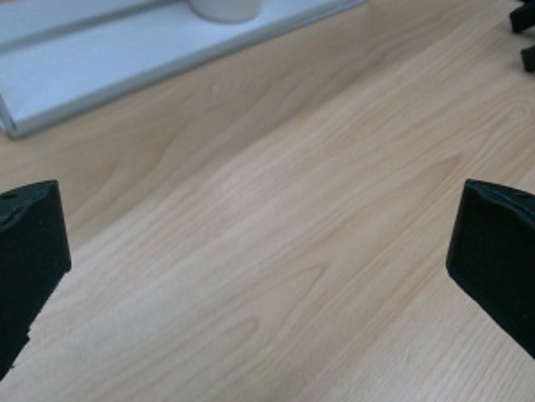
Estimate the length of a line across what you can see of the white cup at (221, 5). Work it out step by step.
Real size ≈ 5.8 cm
Edge pixels: (191, 5), (259, 5)
Size in pixels = 259 − 191 = 68 px
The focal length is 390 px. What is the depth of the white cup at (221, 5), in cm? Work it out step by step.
Distance = focal length × real size / size in pixels = 390 × 5.8 / 68 = 33.3 cm
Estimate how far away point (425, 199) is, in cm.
24.4
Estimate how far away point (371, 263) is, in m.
0.208
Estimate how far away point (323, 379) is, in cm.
16.6
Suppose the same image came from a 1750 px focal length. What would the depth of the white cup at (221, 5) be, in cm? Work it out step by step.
Distance = focal length × real size / size in pixels = 1750 × 5.8 / 68 = 149.3 cm
